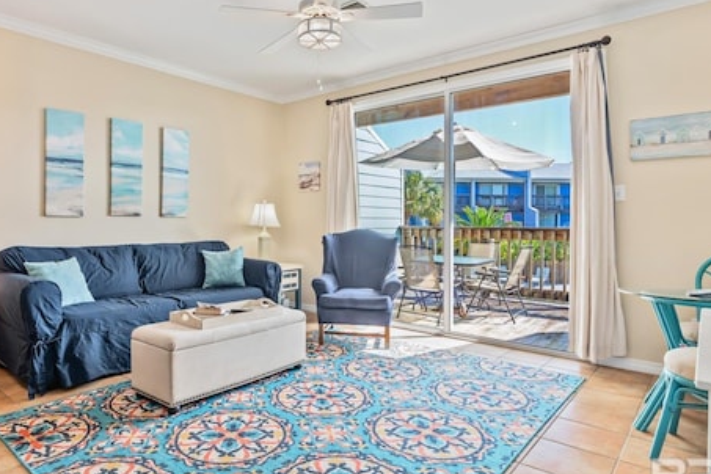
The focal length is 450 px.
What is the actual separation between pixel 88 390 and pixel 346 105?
3728mm

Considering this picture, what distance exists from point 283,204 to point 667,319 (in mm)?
4152

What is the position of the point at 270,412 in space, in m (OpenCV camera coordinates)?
(-0.50, 1.00, 2.52)

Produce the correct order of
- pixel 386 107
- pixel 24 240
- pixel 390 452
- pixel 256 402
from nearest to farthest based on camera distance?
pixel 390 452 < pixel 256 402 < pixel 24 240 < pixel 386 107

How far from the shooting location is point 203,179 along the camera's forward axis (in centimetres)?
476

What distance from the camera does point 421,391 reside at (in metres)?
2.95

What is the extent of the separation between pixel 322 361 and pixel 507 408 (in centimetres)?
135

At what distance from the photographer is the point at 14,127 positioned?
3.27 m

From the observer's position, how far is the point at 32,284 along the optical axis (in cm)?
256

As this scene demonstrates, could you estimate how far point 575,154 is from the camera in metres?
3.77

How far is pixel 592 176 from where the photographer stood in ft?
11.9

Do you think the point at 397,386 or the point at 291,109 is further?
the point at 291,109

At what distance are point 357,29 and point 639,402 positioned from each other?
334cm

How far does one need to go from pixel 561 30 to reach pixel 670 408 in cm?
292

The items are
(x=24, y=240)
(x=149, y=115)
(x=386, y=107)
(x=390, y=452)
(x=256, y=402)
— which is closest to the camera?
(x=390, y=452)

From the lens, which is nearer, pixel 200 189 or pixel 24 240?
pixel 24 240

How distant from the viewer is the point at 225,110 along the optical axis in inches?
196

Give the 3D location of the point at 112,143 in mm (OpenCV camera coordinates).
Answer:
(-2270, -869, 3889)

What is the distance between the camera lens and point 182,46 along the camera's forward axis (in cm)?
389

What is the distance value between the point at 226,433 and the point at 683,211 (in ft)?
11.1

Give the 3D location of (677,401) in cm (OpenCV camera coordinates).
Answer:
(153, 79, 236)

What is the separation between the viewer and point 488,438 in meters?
2.37

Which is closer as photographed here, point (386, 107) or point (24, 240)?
point (24, 240)
